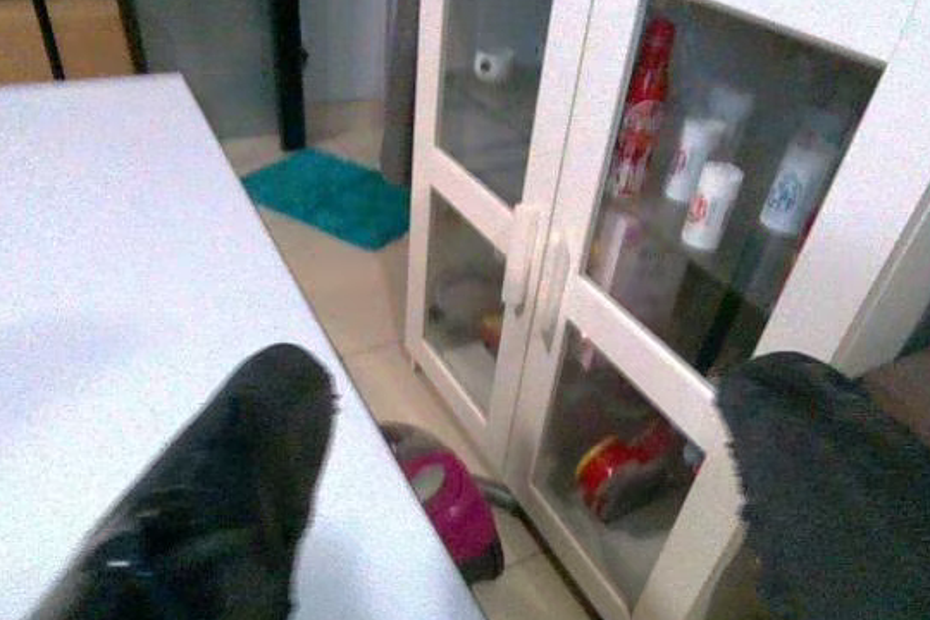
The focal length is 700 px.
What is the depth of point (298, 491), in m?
0.09
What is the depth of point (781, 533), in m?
0.08
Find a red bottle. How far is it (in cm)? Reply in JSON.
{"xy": [646, 95], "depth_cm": 69.4}
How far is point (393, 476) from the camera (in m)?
0.29
